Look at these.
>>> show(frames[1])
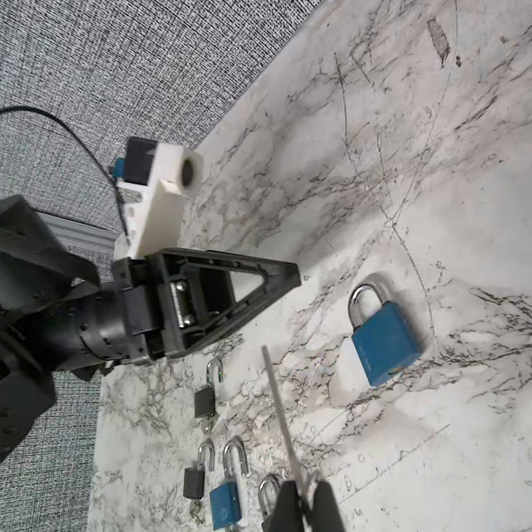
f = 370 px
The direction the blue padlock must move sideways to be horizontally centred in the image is left.
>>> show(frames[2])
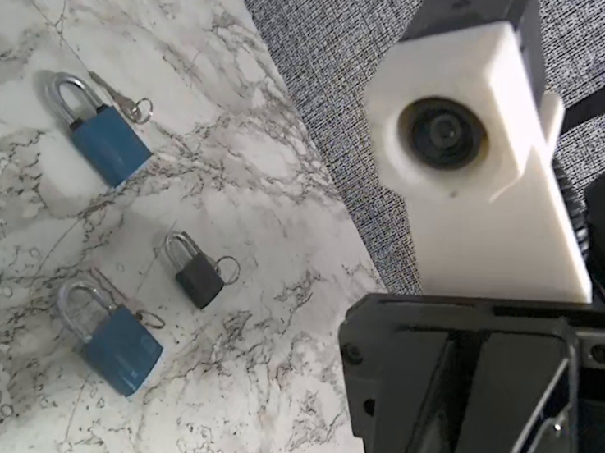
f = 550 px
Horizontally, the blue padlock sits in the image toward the left.
